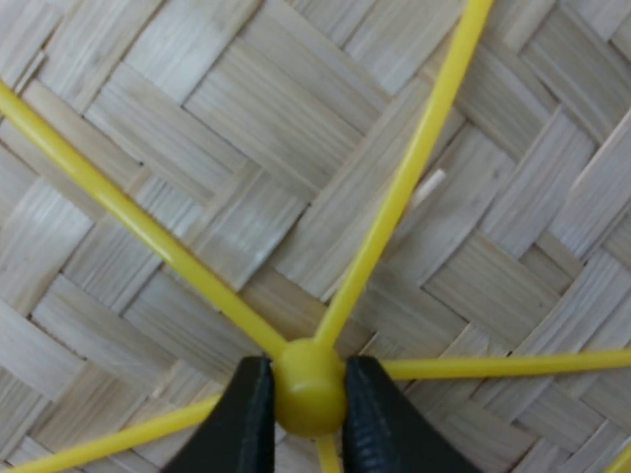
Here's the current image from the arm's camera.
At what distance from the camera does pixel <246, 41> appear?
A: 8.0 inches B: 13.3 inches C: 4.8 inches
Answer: C
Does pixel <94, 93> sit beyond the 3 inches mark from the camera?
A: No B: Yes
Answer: B
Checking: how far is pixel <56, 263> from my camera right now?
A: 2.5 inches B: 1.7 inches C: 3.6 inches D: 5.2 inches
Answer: D
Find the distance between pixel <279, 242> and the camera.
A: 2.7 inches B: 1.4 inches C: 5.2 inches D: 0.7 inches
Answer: C
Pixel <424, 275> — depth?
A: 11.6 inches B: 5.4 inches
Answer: B
